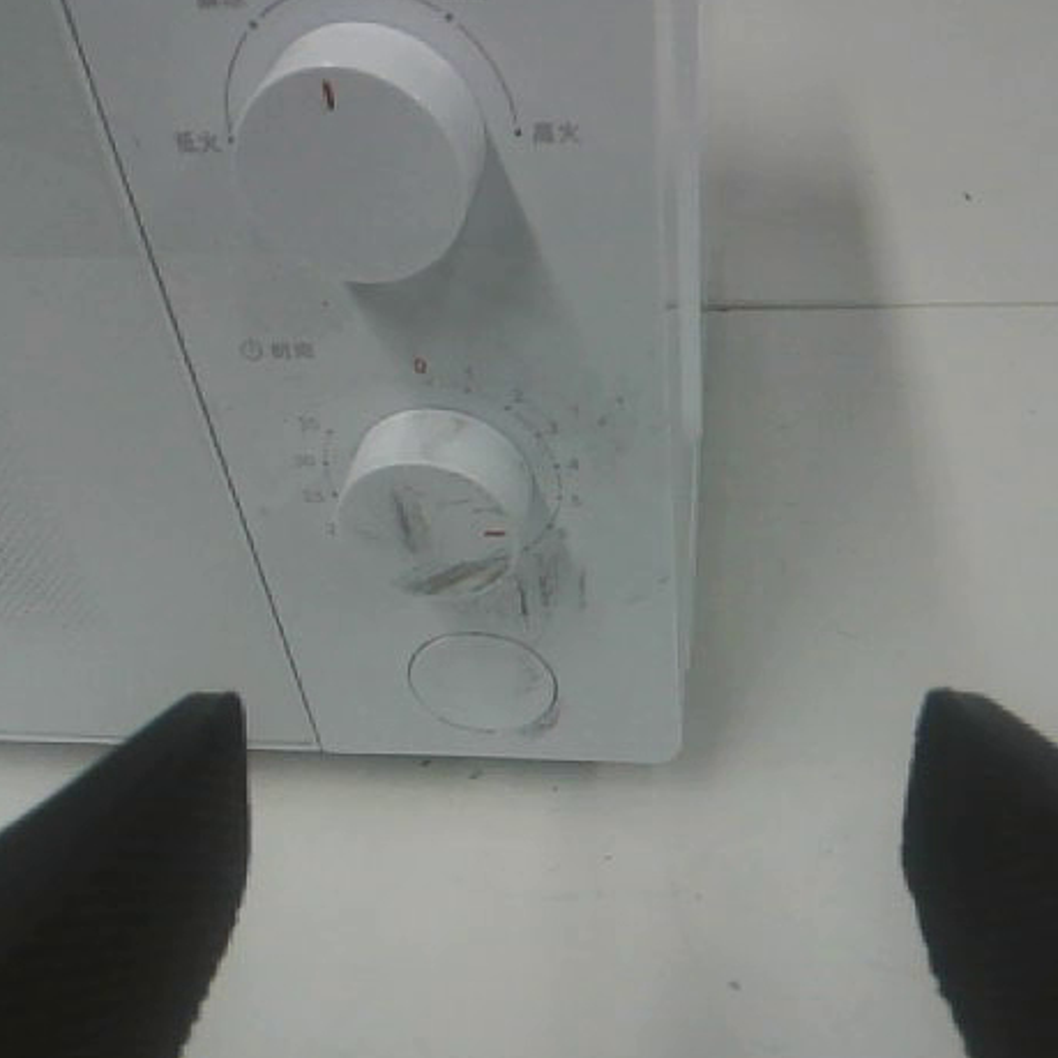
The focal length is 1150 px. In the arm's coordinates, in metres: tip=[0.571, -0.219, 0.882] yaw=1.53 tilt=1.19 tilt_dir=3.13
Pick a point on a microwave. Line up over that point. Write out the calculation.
Microwave: pixel (273, 289)
Where the gripper would land: below the picture
Gap right in the picture ≈ -0.056 m
Gap up in the picture ≈ 0.112 m
Picture right, in the arm's axes = (cos(yaw), sin(yaw)) = (cos(1.53), sin(1.53)) = (0.041, 0.999)
Picture up, in the arm's axes = (-sin(yaw), cos(yaw)) = (-0.999, 0.041)
Move = gap right × picture right + gap up × picture up = -0.056 × (0.041, 0.999) + 0.112 × (-0.999, 0.041) = (-0.114, -0.051) m
Goal = tip + move = (0.571, -0.219) + (-0.114, -0.051) = (0.457, -0.270) m
Length of the move = √((-0.114)² + (-0.051)²) = 0.125 m
Already lined up (within 0.02 m)? 0.125 ≥ 0.02, so no
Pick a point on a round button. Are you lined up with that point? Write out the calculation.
Round button: pixel (482, 683)
Where the gripper would land: below the picture
Gap right in the picture ≈ -0.027 m
Gap up in the picture ≈ 0.101 m
Picture right, in the arm's axes = (cos(yaw), sin(yaw)) = (cos(1.53), sin(1.53)) = (0.041, 0.999)
Picture up, in the arm's axes = (-sin(yaw), cos(yaw)) = (-0.999, 0.041)
Move = gap right × picture right + gap up × picture up = -0.027 × (0.041, 0.999) + 0.101 × (-0.999, 0.041) = (-0.102, -0.023) m
Goal = tip + move = (0.571, -0.219) + (-0.102, -0.023) = (0.469, -0.242) m
Length of the move = √((-0.102)² + (-0.023)²) = 0.105 m
Lined up (within 0.02 m)? 0.105 ≥ 0.02, so no
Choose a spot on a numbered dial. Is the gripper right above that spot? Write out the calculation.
Numbered dial: pixel (360, 134)
Where the gripper would land: below the picture
Gap right in the picture ≈ -0.031 m
Gap up in the picture ≈ 0.095 m
Picture right, in the arm's axes = (cos(yaw), sin(yaw)) = (cos(1.53), sin(1.53)) = (0.041, 0.999)
Picture up, in the arm's axes = (-sin(yaw), cos(yaw)) = (-0.999, 0.041)
Move = gap right × picture right + gap up × picture up = -0.031 × (0.041, 0.999) + 0.095 × (-0.999, 0.041) = (-0.096, -0.027) m
Goal = tip + move = (0.571, -0.219) + (-0.096, -0.027) = (0.475, -0.246) m
Length of the move = √((-0.096)² + (-0.027)²) = 0.100 m
Lined up (within 0.02 m)? 0.100 ≥ 0.02, so no
